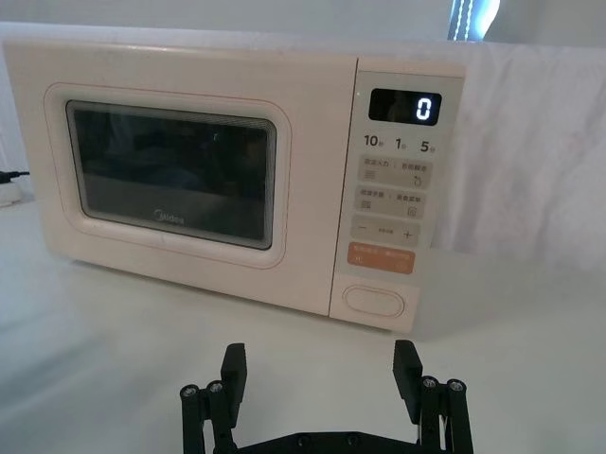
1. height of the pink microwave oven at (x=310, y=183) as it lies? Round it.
24 centimeters.
